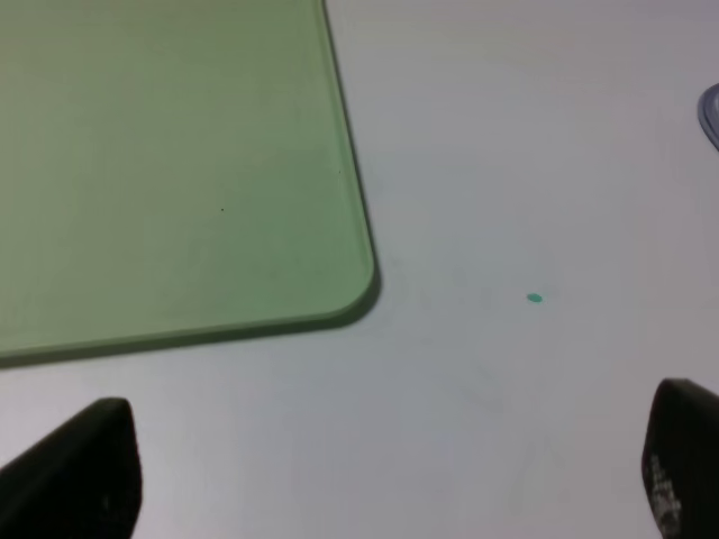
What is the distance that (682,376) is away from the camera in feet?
1.255

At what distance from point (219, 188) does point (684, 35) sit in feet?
1.226

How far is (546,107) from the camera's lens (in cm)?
48.1

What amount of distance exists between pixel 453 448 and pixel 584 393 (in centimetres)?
8.0

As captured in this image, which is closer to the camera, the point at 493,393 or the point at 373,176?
the point at 493,393

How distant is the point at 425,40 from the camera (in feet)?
1.671

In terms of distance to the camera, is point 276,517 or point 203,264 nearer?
point 276,517

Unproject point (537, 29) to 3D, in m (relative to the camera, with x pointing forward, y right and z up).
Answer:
(0.522, 0.136, 0.179)

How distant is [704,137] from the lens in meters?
0.474

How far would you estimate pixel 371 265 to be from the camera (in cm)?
39.9

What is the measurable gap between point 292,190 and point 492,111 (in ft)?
0.508

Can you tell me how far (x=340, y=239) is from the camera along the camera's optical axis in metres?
0.411

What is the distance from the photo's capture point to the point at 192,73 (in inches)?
18.66

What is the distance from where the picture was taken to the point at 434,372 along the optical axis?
0.375 m

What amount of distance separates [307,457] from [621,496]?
159 millimetres

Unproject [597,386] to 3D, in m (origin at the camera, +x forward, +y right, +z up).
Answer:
(0.376, 0.130, -0.066)

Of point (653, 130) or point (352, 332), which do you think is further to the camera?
point (653, 130)

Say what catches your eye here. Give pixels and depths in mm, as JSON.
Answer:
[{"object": "towel", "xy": [710, 112], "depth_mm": 484}]
